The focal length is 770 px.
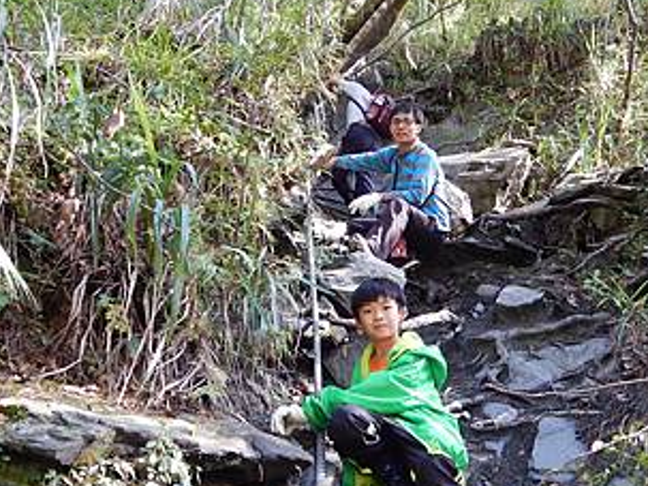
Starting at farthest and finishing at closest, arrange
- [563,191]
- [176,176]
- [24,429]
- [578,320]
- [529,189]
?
[529,189] > [563,191] > [578,320] > [176,176] > [24,429]

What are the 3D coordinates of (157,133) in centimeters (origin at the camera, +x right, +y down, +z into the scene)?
(-78, -51, 368)

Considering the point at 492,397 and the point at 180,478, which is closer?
the point at 180,478

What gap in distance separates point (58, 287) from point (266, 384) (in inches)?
41.2

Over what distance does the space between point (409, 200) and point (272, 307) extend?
6.13 ft

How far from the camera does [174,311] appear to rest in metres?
3.20

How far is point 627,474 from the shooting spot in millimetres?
3067

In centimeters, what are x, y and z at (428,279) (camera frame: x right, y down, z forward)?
(73, 26, 531)

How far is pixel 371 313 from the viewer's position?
336 centimetres

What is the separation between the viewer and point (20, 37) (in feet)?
11.6

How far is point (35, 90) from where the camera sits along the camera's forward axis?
10.8 ft

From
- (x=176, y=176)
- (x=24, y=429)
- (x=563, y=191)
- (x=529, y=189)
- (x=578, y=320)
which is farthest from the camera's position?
(x=529, y=189)

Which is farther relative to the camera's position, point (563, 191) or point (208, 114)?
point (563, 191)

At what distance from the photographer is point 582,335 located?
4.25 metres

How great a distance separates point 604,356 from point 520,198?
222cm

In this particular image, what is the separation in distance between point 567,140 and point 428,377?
145 inches

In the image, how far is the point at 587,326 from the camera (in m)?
4.28

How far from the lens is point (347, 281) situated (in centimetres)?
434

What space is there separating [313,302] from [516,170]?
279 cm

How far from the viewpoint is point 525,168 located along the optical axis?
6.05 m

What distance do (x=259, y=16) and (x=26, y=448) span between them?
10.7 feet

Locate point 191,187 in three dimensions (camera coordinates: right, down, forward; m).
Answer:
(-0.62, -0.26, 3.67)

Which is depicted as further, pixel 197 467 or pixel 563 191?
pixel 563 191
